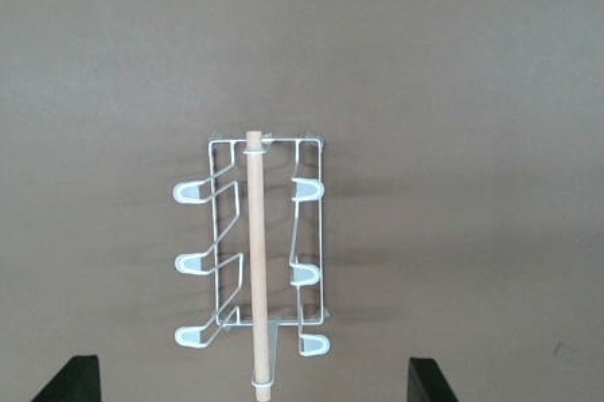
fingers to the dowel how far It measures 30.1 centimetres.
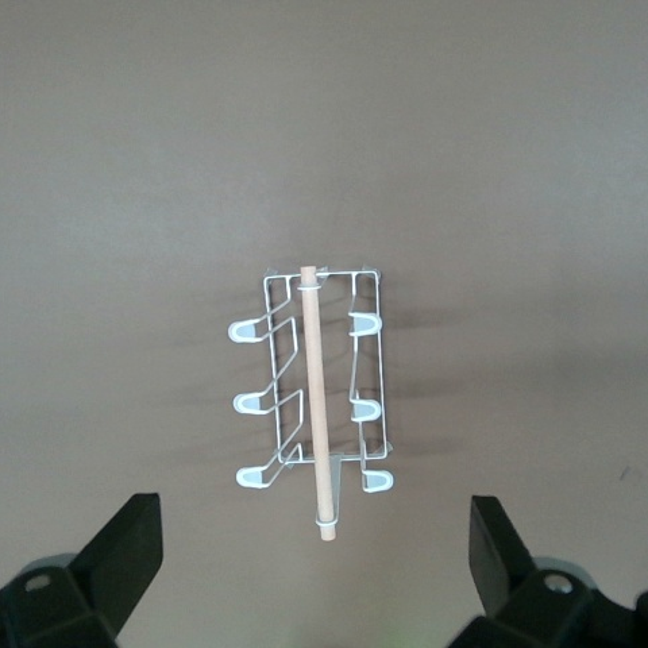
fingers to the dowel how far It measures 29.4 centimetres.
